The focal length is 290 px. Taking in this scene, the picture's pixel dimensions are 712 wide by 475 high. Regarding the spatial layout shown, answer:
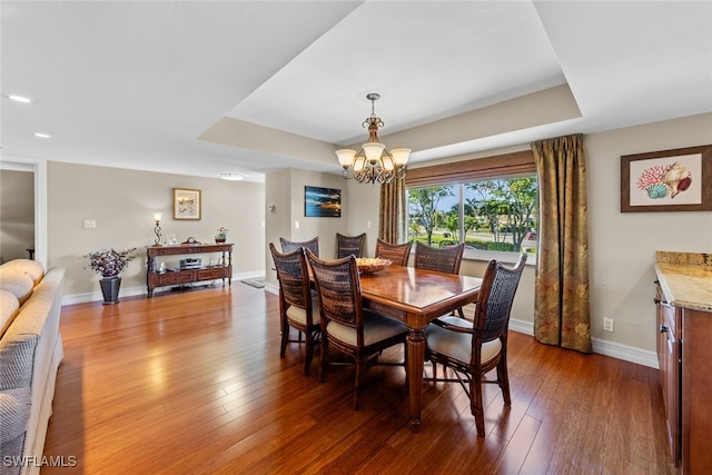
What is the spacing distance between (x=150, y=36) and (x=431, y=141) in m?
2.71

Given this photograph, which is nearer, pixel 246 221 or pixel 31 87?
pixel 31 87

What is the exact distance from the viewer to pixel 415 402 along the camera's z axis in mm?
1751

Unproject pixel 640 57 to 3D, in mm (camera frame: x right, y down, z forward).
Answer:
(1488, -943, 1536)

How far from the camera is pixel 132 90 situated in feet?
6.44

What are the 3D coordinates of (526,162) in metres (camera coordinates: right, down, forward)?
(1.84, -0.80, 3.16)

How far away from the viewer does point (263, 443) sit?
5.40ft

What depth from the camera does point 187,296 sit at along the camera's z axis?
4750 mm

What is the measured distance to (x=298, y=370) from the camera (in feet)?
8.00

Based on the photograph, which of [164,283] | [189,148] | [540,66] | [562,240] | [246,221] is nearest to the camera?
[540,66]

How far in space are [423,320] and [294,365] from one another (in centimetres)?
139

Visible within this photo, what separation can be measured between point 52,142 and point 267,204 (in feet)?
8.58

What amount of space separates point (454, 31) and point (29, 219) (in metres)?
7.48

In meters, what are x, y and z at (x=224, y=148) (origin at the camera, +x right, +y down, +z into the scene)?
(-1.54, -1.04, 3.42)

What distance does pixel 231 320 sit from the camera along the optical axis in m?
3.62

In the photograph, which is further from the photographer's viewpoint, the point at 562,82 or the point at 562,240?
the point at 562,240

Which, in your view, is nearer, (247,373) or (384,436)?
(384,436)

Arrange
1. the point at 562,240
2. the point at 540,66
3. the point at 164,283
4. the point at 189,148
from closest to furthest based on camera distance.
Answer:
the point at 540,66 → the point at 562,240 → the point at 189,148 → the point at 164,283

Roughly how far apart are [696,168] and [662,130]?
1.30ft

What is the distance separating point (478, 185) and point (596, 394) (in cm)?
242

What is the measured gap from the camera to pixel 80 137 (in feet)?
9.89

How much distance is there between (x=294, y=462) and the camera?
1.52 m

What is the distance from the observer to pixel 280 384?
2.24 m
